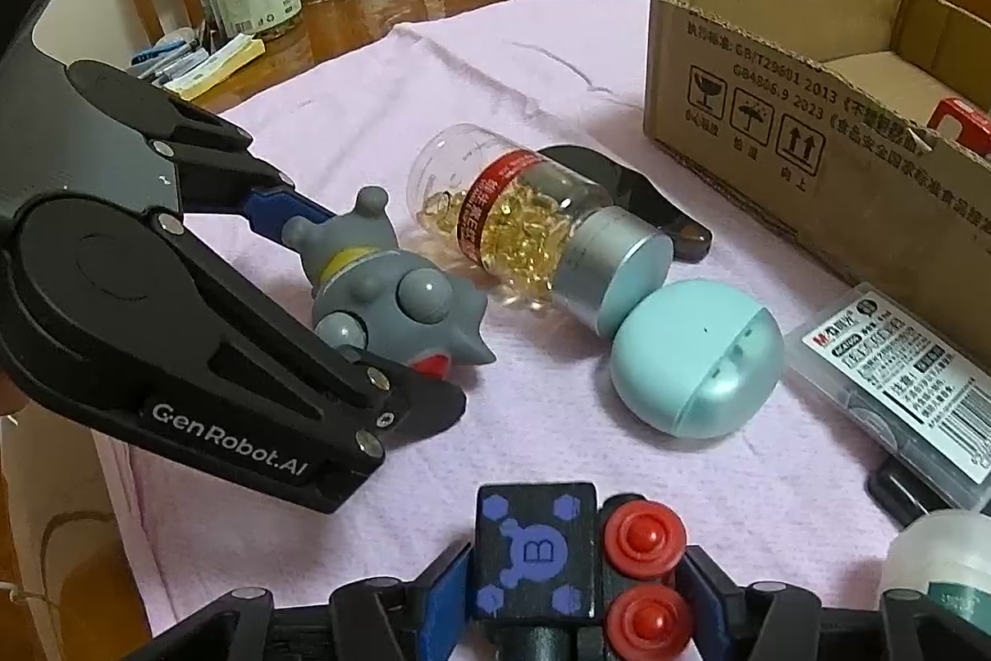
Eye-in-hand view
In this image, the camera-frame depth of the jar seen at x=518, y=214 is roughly 7.4 in.
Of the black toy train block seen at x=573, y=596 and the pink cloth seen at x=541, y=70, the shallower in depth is the black toy train block.
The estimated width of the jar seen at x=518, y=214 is 1.8 in.
